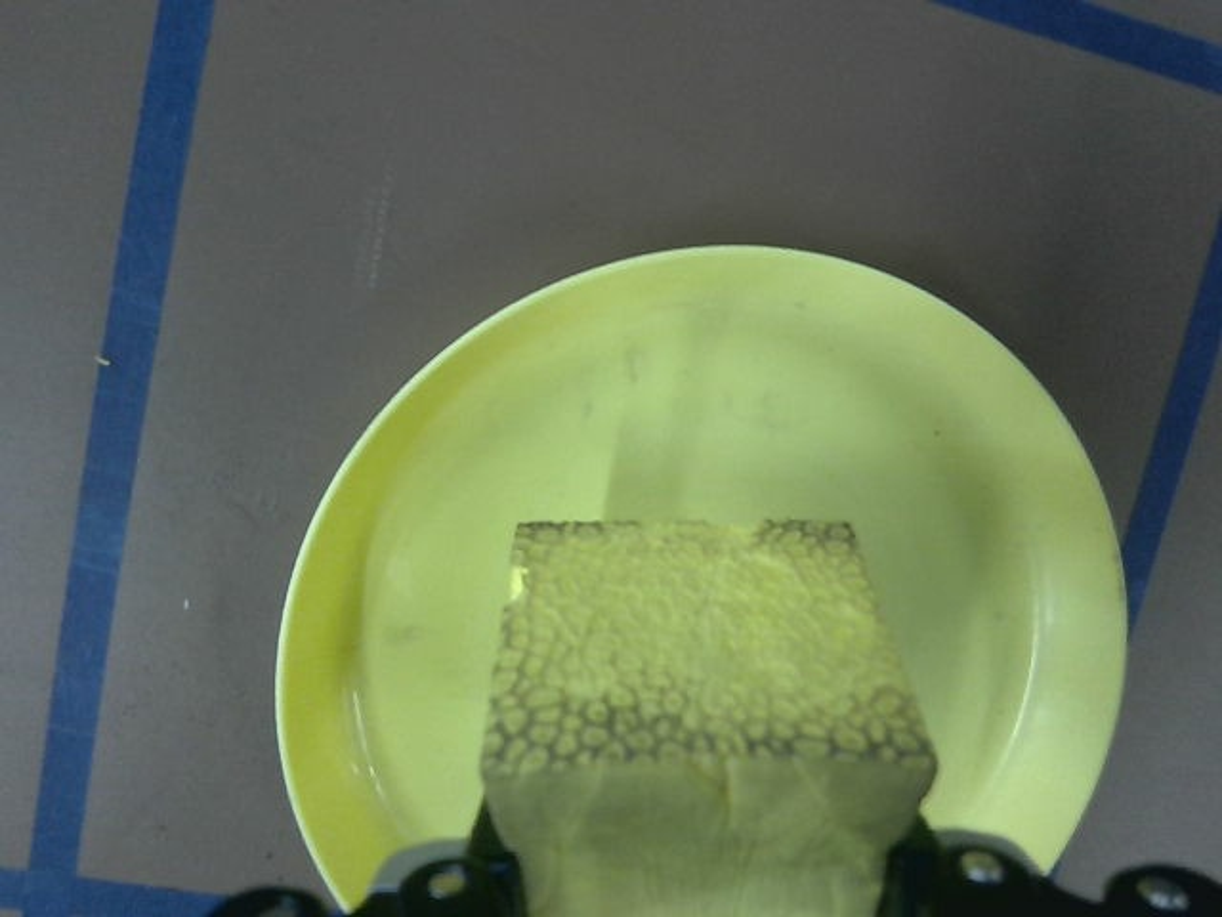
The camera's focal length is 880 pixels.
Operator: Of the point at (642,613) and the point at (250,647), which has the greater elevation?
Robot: The point at (642,613) is higher.
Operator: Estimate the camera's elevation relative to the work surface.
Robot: The camera is at 193 mm.
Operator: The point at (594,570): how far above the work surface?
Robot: It's 59 mm up.
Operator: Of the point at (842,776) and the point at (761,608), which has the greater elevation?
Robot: The point at (842,776) is higher.
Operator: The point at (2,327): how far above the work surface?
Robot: Its height is 0 mm.
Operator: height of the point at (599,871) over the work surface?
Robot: It's 83 mm up.
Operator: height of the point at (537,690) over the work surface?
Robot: Its height is 77 mm.
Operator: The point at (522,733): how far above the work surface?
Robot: Its height is 83 mm.
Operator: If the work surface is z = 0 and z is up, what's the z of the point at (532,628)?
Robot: Its height is 68 mm.
